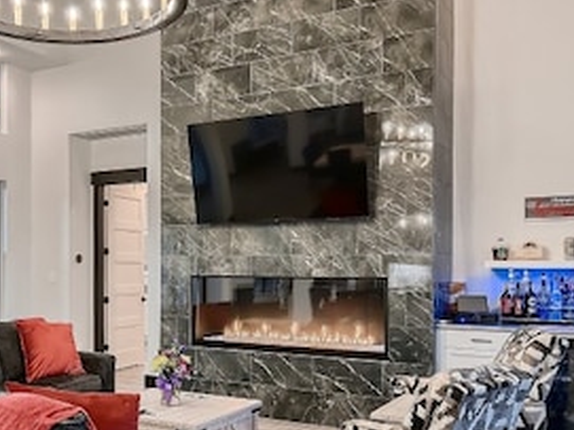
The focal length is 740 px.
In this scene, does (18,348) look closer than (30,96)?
Yes

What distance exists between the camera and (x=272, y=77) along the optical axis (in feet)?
22.2

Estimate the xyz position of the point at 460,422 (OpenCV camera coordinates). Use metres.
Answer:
(0.59, 0.73, 2.67)

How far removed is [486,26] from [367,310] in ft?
8.49

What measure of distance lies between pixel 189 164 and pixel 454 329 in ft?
9.23

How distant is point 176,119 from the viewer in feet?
23.4

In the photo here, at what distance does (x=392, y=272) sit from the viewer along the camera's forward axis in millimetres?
6244

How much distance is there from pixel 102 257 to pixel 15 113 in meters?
2.09

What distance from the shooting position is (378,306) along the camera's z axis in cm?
649

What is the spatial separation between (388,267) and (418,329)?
55cm

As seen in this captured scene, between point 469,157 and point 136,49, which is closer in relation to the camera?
point 469,157

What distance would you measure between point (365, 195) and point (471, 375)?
11.9 feet

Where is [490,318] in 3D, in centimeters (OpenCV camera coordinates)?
(154, 82, 607)

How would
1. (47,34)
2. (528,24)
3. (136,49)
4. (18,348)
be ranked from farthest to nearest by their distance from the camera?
(136,49)
(528,24)
(18,348)
(47,34)

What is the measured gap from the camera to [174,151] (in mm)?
7148

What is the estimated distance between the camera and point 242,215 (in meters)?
6.79

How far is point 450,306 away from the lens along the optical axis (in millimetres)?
6323

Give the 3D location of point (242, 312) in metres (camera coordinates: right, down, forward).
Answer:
(-0.44, 0.94, 7.09)

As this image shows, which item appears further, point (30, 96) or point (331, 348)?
point (30, 96)

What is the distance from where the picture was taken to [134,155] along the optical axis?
881 centimetres

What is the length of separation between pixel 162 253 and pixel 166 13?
11.1ft

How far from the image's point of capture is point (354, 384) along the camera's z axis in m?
6.27

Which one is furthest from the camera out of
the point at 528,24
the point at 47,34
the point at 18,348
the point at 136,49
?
the point at 136,49
